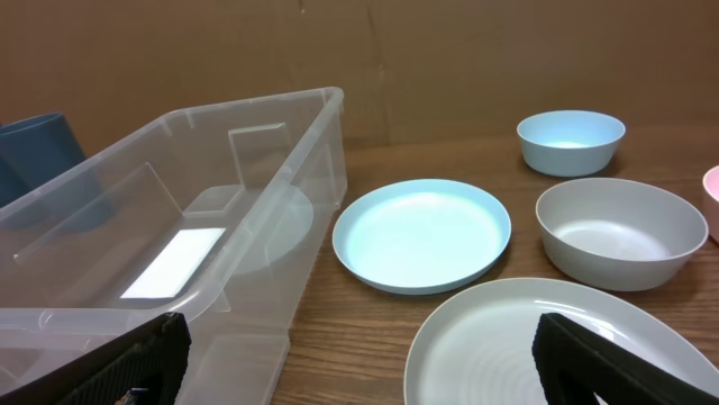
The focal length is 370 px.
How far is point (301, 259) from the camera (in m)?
0.351
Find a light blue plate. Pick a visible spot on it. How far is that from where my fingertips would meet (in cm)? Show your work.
Where the fingertips would meet: pixel (355, 335), depth ~ 9.5 cm
Light blue plate: pixel (420, 236), depth ~ 40.2 cm
Ahead = object depth - fingertip depth = 40.2 - 9.5 = 30.7 cm
Right of the fingertips ~ 7.1 cm
Down from the fingertips ~ 0.4 cm
Distance = sqrt(ahead**2 + right**2 + down**2) = sqrt(30.7**2 + 7.1**2 + 0.4**2) = 31.5 cm
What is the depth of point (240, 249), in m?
0.216
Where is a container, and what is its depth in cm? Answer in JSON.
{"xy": [220, 183], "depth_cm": 58.5}
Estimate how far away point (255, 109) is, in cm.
50.3
